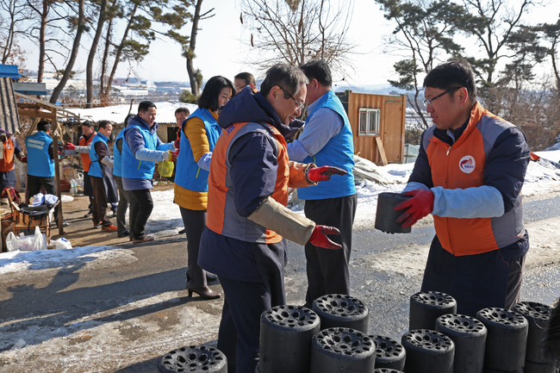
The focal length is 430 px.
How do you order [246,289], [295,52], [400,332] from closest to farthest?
1. [246,289]
2. [400,332]
3. [295,52]

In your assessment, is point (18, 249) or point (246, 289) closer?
point (246, 289)

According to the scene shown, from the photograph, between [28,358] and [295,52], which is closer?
[28,358]

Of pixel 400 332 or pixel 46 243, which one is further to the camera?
pixel 46 243

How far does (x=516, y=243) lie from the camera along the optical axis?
7.47 feet

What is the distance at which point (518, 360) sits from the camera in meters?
1.80

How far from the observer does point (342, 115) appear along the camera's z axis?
11.2 ft

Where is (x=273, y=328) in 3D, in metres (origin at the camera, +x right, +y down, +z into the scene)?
(-0.02, 0.53, 1.62)

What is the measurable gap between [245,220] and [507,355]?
1.29 meters

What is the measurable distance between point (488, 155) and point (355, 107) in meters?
16.1

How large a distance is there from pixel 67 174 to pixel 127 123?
8.75 m

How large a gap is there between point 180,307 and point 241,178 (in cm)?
252

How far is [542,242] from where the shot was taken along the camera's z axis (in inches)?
252

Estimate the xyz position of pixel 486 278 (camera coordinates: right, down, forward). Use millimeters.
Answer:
(1076, 481, 2252)

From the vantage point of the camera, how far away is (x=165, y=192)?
11.4 m

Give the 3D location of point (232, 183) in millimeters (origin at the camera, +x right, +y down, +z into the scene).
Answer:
(-238, -13, 2154)

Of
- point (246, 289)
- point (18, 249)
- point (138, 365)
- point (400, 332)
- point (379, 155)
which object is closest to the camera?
point (246, 289)

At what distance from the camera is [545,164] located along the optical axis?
13906 millimetres

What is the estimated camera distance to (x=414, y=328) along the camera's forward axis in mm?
2057

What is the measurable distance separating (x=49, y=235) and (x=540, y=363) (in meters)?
6.55

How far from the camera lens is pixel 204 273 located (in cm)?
432

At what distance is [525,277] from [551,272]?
45 centimetres

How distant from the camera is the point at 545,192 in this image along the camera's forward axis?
1059 centimetres
